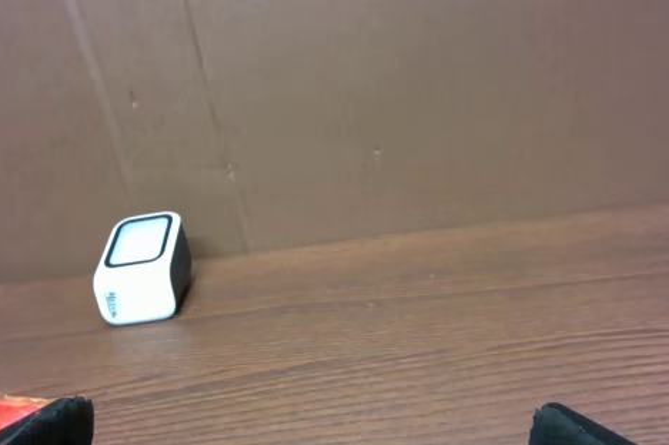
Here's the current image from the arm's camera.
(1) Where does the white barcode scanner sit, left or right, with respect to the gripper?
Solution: left
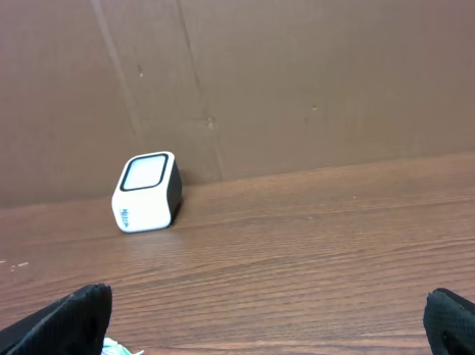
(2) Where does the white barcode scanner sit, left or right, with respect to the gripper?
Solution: left
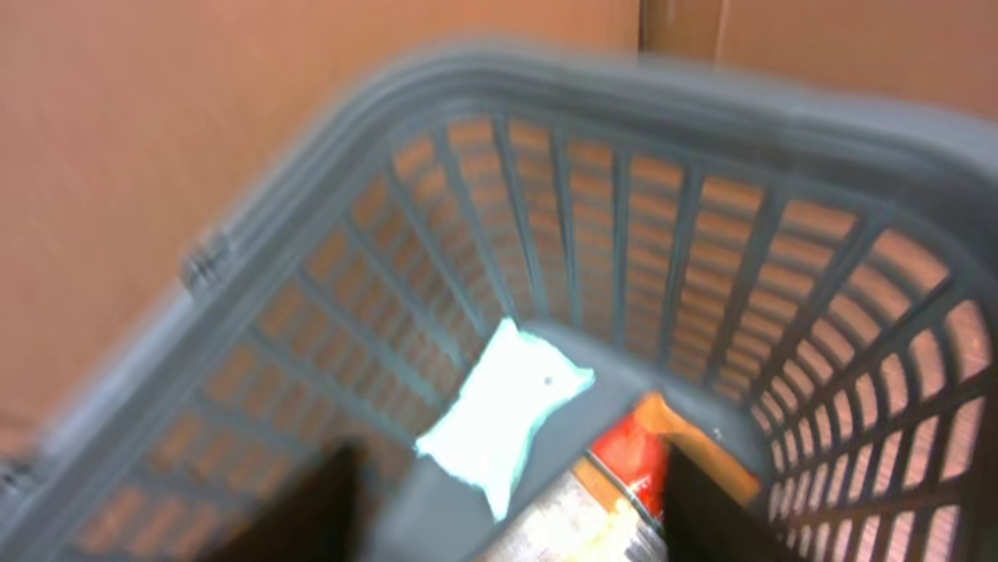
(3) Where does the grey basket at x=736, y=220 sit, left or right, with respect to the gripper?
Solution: right
